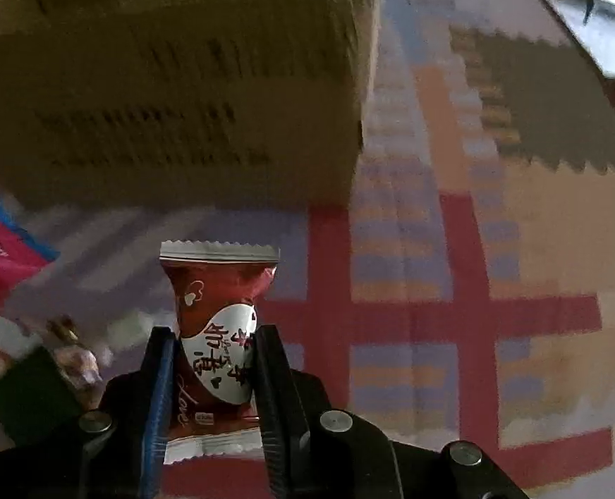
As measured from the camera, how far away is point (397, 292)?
24.8 centimetres

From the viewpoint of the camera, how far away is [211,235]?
262mm

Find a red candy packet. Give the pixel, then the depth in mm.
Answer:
[214, 337], 110 mm

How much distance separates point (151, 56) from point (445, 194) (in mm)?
203

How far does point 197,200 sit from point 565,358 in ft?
0.826

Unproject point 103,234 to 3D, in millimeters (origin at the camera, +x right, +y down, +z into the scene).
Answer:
(-132, -9, 260)

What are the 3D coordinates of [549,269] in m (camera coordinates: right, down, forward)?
(0.161, 0.015, 0.256)

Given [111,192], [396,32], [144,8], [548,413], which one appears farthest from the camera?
[396,32]

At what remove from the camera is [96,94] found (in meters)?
0.173

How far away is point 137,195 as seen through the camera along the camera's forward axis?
0.254 m

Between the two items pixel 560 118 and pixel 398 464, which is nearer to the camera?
pixel 398 464

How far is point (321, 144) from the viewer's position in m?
0.211

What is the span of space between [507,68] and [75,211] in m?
0.383

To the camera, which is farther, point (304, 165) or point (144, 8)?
point (304, 165)

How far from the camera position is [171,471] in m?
0.197

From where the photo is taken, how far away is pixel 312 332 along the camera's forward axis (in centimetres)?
23.7

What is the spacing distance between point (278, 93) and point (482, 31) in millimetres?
312

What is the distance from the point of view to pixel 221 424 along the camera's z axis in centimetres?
11.0
